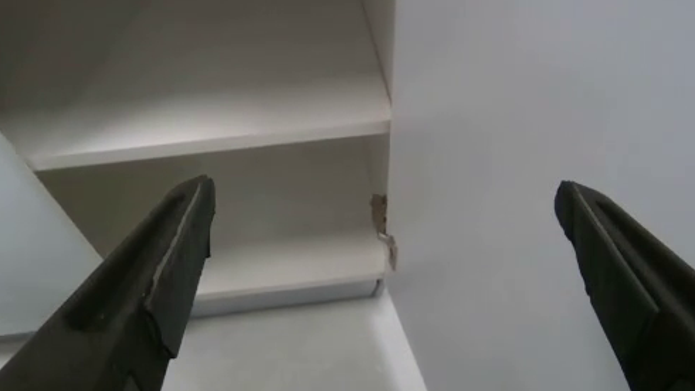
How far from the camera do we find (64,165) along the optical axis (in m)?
0.48

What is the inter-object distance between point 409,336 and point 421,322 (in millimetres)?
98

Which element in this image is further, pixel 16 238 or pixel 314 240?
pixel 314 240

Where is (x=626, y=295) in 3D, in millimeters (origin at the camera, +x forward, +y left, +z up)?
(91, -56, -20)

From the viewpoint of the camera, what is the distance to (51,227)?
532mm

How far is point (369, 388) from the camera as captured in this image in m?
0.69

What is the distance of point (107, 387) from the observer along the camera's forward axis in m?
0.07

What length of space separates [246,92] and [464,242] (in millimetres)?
306

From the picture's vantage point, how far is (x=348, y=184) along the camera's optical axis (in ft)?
2.57

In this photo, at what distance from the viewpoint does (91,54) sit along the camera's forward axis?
588mm

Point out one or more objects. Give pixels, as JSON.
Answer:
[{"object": "swung-out door", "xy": [612, 163]}]

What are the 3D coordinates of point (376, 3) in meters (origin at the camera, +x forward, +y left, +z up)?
(0.525, -0.032, 0.217)

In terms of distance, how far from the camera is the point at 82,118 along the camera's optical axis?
0.52 metres

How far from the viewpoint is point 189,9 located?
65.0cm

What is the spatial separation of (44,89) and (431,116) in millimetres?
461

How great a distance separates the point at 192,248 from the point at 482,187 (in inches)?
10.08

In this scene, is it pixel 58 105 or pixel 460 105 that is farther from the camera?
pixel 58 105

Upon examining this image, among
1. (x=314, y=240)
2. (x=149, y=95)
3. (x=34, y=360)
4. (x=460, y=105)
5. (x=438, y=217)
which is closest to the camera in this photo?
(x=34, y=360)
